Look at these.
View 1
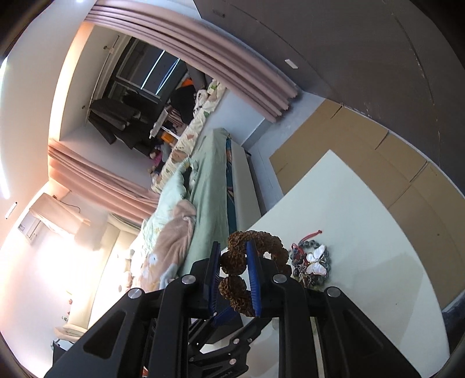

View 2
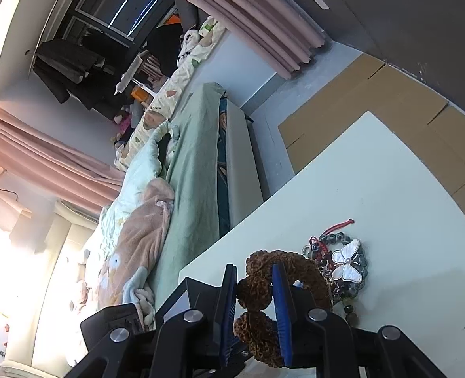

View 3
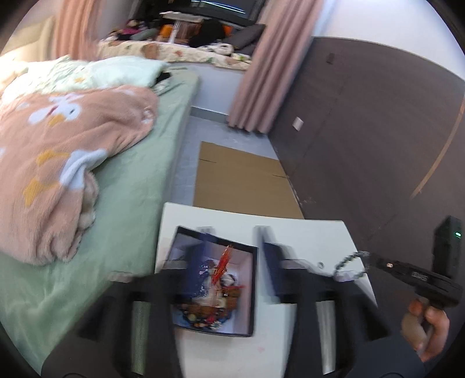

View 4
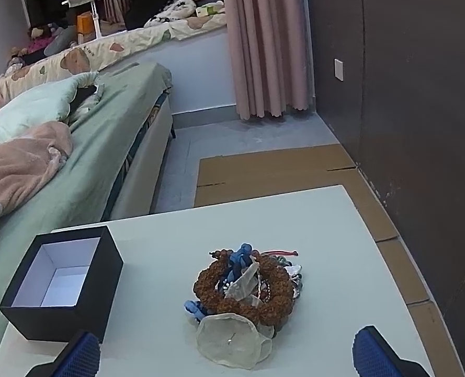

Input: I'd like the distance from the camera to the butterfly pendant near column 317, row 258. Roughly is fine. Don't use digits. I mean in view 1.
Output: Two hundred one millimetres.
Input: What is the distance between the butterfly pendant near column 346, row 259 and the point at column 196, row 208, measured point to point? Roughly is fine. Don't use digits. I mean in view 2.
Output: Five hundred nineteen millimetres.
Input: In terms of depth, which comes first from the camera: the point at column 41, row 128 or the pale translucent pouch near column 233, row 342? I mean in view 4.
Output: The pale translucent pouch near column 233, row 342.
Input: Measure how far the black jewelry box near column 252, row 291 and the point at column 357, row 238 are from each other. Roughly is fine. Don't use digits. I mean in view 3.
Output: Seven hundred fifty-three millimetres.
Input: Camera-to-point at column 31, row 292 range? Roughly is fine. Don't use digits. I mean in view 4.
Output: Three hundred eight millimetres.
